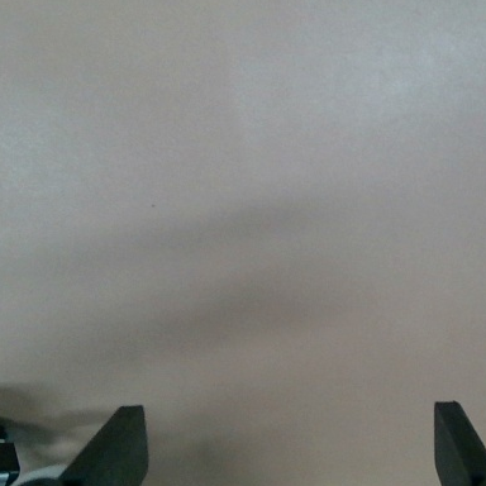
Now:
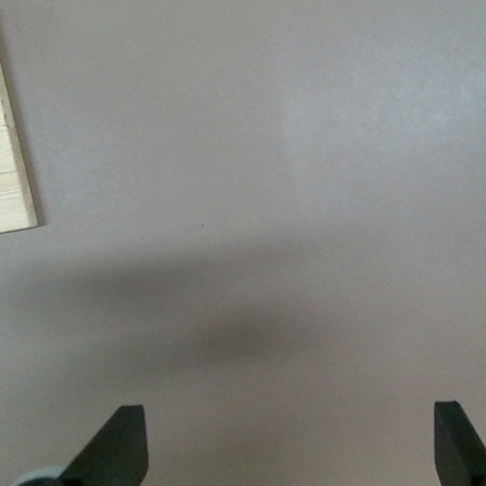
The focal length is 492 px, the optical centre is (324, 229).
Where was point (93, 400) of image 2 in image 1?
[51, 386]
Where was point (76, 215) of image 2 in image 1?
[20, 198]
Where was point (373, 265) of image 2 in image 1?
[334, 242]
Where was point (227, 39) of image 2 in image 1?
[168, 4]
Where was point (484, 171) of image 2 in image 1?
[447, 141]
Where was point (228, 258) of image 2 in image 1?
[182, 239]
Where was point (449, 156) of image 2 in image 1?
[411, 126]
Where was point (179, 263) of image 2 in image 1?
[131, 245]
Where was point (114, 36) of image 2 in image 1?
[46, 2]
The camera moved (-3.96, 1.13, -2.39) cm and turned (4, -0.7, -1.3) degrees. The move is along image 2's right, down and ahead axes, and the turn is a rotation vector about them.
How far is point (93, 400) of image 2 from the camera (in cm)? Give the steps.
In image 1: (51, 386)
Lens distortion: small
With the camera's turn undone = (51, 386) rotated by (-4, 0.7, 1.3) degrees = (48, 417)
Disparity in x = 48 - 93 = -45 px
Pixels from centre = 48 - 324 = -276 px
Depth = (focal length × move right - pixels from centre × move ahead) / disparity = (492 × (-3.96) - (-276) × (-2.39)) / (-45) = (-1948.32 - 659.64) / (-45) = -2607.96 / (-45) = 58.0 cm
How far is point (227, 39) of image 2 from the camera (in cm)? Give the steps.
In image 1: (168, 4)
Lens distortion: small
With the camera's turn undone = (168, 4) rotated by (-4, 0.7, 1.3) degrees = (184, 42)
Disparity in x = 184 - 227 = -43 px
Pixels from centre = 184 - 324 = -140 px
Depth = (focal length × move right - pixels from centre × move ahead) / disparity = (492 × (-3.96) - (-140) × (-2.39)) / (-43) = (-1948.32 - 334.6) / (-43) = -2282.92 / (-43) = 53.1 cm
